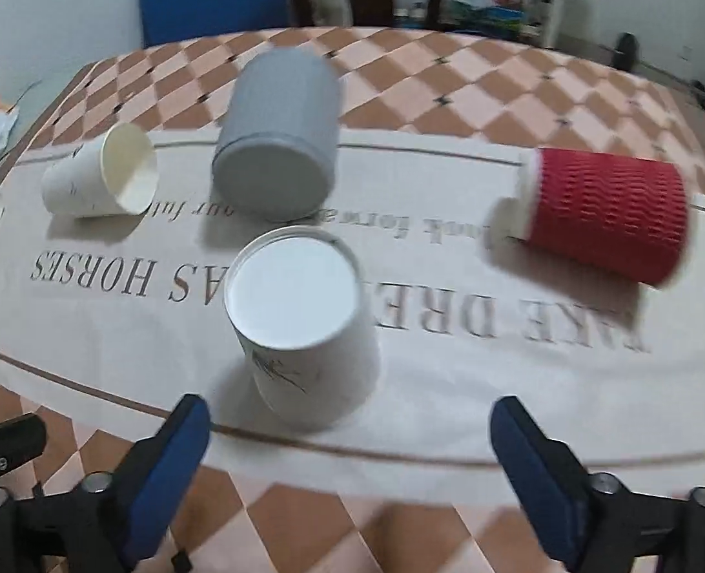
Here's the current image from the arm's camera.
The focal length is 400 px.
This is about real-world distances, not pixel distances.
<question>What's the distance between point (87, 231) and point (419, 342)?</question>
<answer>roughly 0.285 m</answer>
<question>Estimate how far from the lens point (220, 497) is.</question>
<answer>roughly 0.186 m</answer>
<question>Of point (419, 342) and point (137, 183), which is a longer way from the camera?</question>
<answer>point (137, 183)</answer>
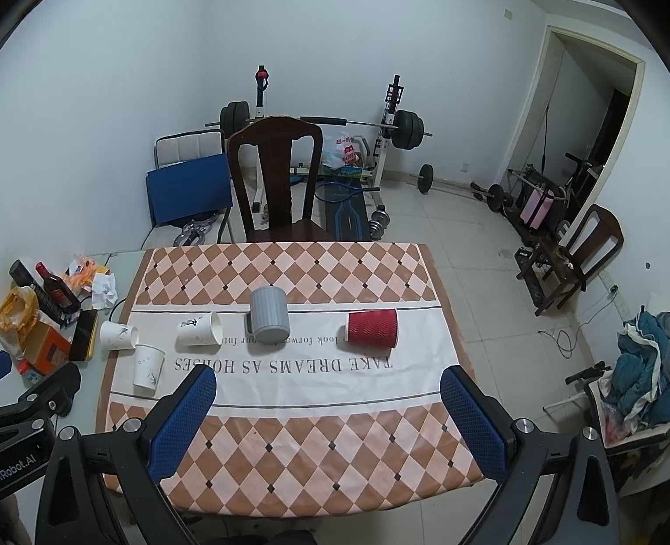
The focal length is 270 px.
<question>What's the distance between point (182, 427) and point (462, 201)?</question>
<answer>roughly 2.913 m</answer>
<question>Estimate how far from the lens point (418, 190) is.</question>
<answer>roughly 2.507 m</answer>
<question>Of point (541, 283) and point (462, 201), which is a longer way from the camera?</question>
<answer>point (462, 201)</answer>
